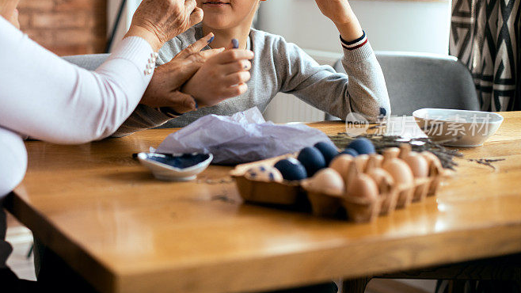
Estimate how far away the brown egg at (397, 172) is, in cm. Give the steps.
Edge pixels: (388, 159), (409, 183)
Real size ≈ 4.3 cm
Size in pixels = sqrt((409 - 388)^2 + (183 - 159)^2) = 32 px
Focal length ≈ 700 px
Distance from the camera = focal length * real size / size in pixels = 700 * 4.3 / 32 = 94.1 cm
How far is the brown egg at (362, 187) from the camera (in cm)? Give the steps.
Edge pixels: (346, 190), (378, 191)
Real size ≈ 4.0 cm
Size in pixels = sqrt((378 - 346)^2 + (191 - 190)^2) = 32 px
Distance from the camera = focal length * real size / size in pixels = 700 * 4.0 / 32 = 87.5 cm
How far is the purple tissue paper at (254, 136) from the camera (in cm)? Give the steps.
Edge pixels: (156, 151), (314, 127)
Real size ≈ 27.8 cm
Size in pixels = sqrt((314 - 156)^2 + (151 - 127)^2) = 160 px
Distance from the camera = focal length * real size / size in pixels = 700 * 27.8 / 160 = 121.6 cm
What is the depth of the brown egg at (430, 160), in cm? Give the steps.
Edge pixels: (425, 151), (438, 167)
Real size ≈ 3.0 cm
Size in pixels = sqrt((438 - 425)^2 + (167 - 151)^2) = 21 px
Distance from the camera = focal length * real size / size in pixels = 700 * 3.0 / 21 = 100.0 cm
